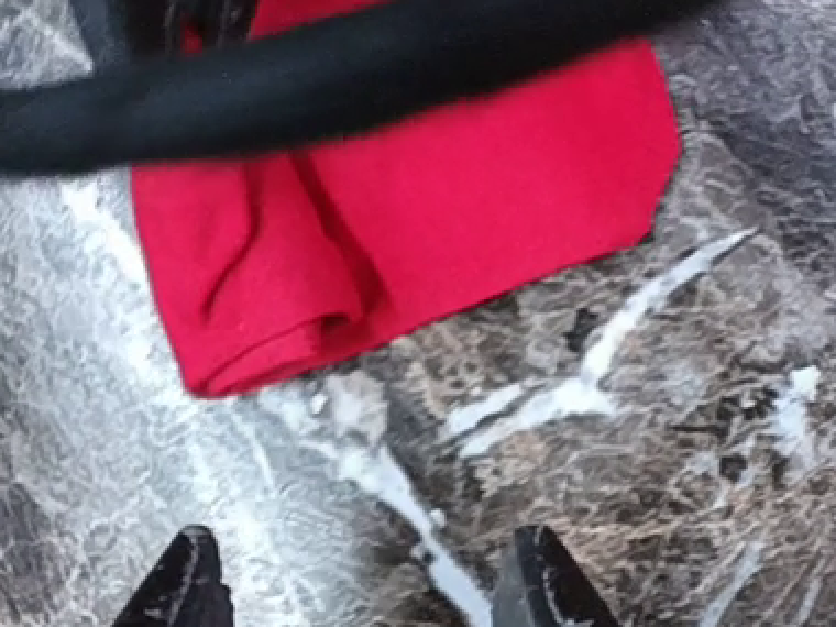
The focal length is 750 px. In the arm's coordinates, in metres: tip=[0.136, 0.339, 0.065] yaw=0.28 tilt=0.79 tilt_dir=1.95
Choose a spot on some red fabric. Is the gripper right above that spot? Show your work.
Red fabric: at (298, 260)
Where the gripper would land: (400, 517)
Gap right in the picture ≈ -0.014 m
Gap up in the picture ≈ 0.044 m
Picture right, in the arm's axes = (cos(yaw), sin(yaw)) = (cos(0.28), sin(0.28)) = (0.961, 0.276)
Picture up, in the arm's axes = (-sin(yaw), cos(yaw)) = (-0.276, 0.961)
Move = gap right × picture right + gap up × picture up = -0.014 × (0.961, 0.276) + 0.044 × (-0.276, 0.961) = (-0.026, 0.038) m
Target = tip + move = (0.136, 0.339) + (-0.026, 0.038) = (0.110, 0.377) m
Distance to move = √((-0.026)² + 0.038²) = 0.046 m
Lined up (within 0.02 m)? 0.046 ≥ 0.02, so no
